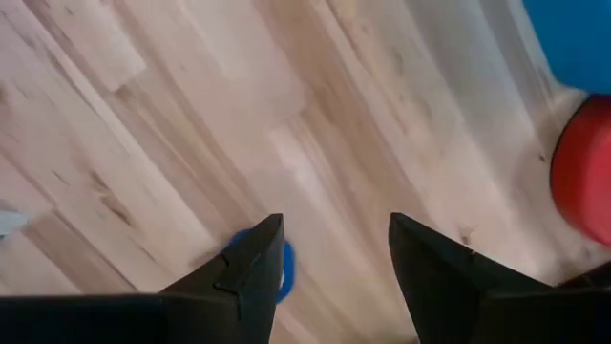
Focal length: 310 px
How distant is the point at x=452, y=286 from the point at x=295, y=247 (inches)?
8.1 inches
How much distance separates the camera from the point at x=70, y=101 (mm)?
I'd say 228 millimetres.
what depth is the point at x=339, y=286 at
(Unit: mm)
It's roughly 277 millimetres from the lens.
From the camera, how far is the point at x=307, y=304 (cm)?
That's 28.1 centimetres.
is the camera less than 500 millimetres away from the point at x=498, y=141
yes
